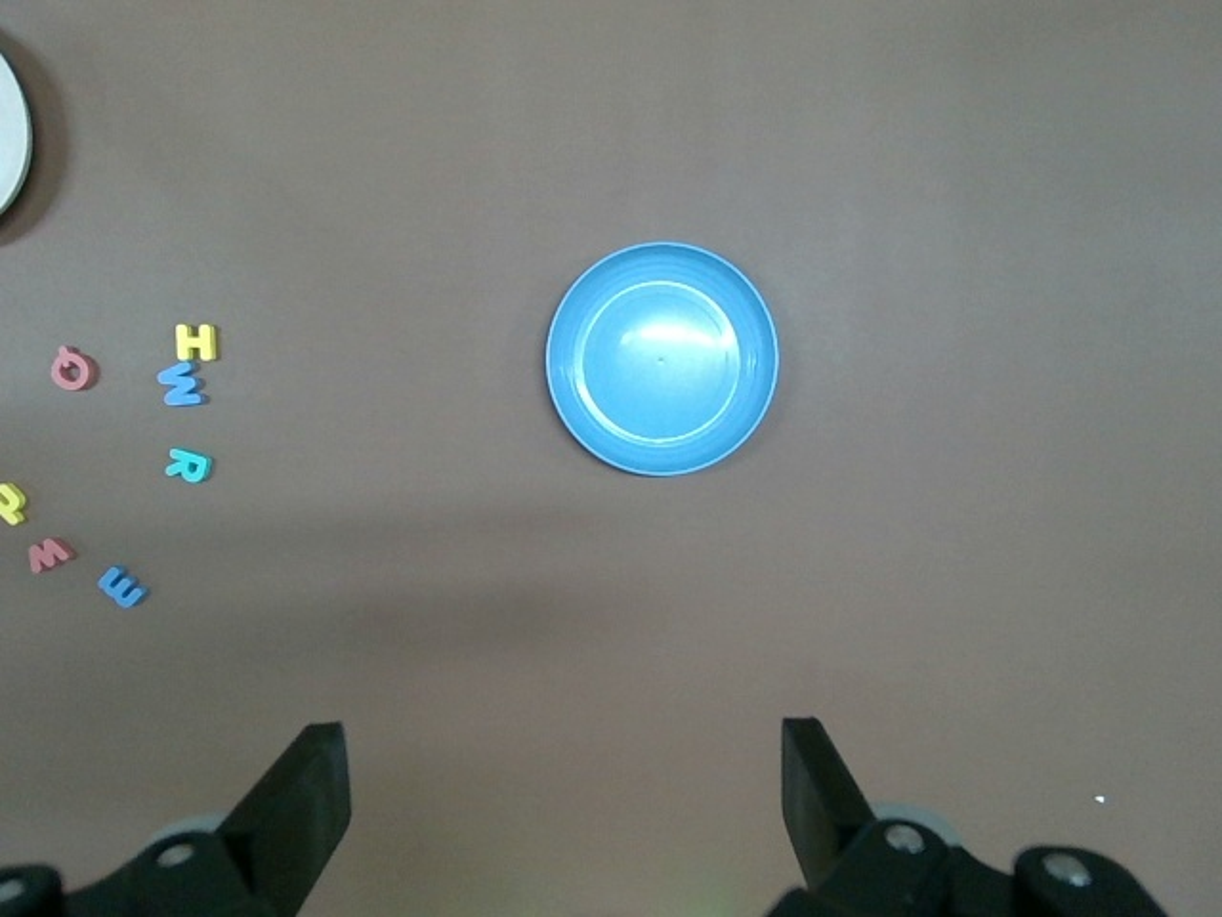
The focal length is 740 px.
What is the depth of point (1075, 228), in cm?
64.1
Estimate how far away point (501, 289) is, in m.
0.65
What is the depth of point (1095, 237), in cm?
64.2
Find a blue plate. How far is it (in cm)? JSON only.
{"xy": [663, 358], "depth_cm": 64.6}
